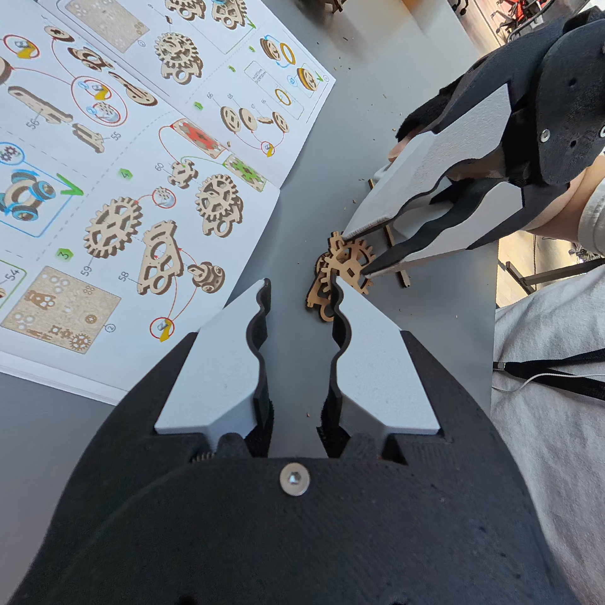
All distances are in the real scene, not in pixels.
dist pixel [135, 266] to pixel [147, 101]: 8.9 centimeters.
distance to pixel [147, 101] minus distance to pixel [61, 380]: 3.1 centimeters.
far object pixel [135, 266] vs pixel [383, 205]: Pixel [383, 205].
